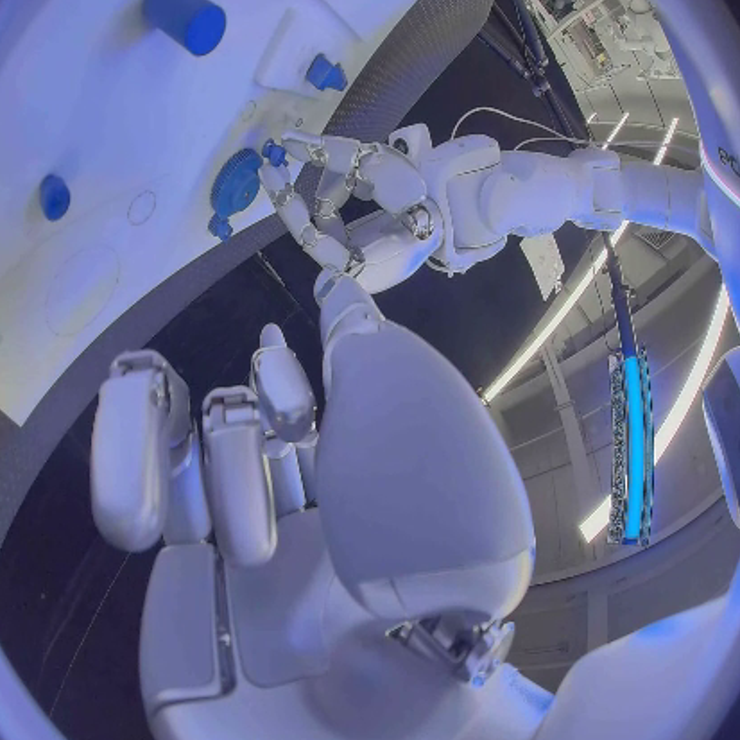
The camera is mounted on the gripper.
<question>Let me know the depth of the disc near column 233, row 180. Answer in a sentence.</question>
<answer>The image puts the disc near column 233, row 180 at a depth of 16.5 centimeters.</answer>
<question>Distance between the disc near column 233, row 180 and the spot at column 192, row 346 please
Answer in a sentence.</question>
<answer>A string stretched from the disc near column 233, row 180 to the spot at column 192, row 346 would measure 60.6 centimeters.</answer>
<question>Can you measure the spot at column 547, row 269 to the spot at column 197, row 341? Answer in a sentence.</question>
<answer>The 3D distance between the spot at column 547, row 269 and the spot at column 197, row 341 comes to 149.1 centimeters.</answer>
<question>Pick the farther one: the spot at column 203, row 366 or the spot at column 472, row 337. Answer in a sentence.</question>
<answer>Of the two, the spot at column 203, row 366 and the spot at column 472, row 337, the farther is the spot at column 472, row 337.</answer>
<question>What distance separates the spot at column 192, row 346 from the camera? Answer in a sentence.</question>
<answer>The z-distance from the camera to the spot at column 192, row 346 is 60.1 centimeters.</answer>
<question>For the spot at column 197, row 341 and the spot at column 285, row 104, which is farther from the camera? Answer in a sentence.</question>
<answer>Comparing the spot at column 285, row 104 and the spot at column 197, row 341, the more distant object is the spot at column 197, row 341.</answer>
